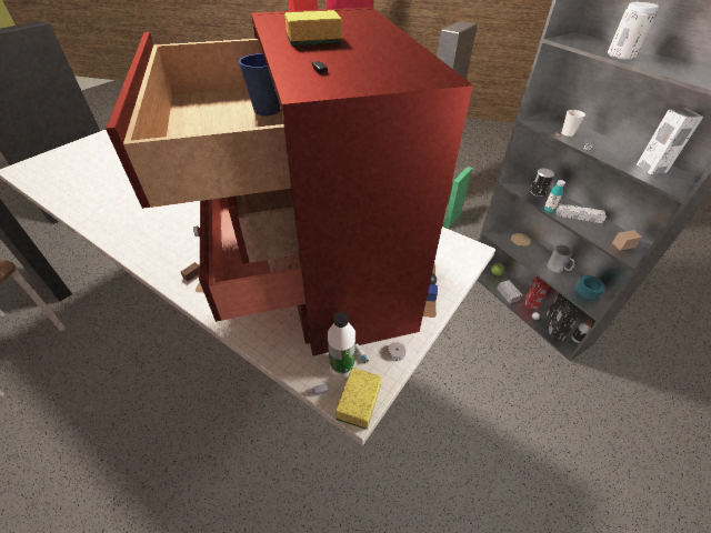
* **which farther the spot at pixel (x=574, y=312) or the spot at pixel (x=332, y=304):** The spot at pixel (x=574, y=312)
* **camera depth of the sponge at pixel (x=358, y=398):** 807 mm
* **closest to lens, the spot at pixel (x=426, y=230) or the spot at pixel (x=433, y=278):** The spot at pixel (x=426, y=230)
* **Distance (the bottle at pixel (x=341, y=345), the cup at pixel (x=259, y=84)):** 542 mm
* **the cup at pixel (x=259, y=84) depth:** 756 mm
* **camera-to-bottle at pixel (x=341, y=345) distance:** 798 mm
* **the spot at pixel (x=100, y=177) range from camera:** 1464 mm
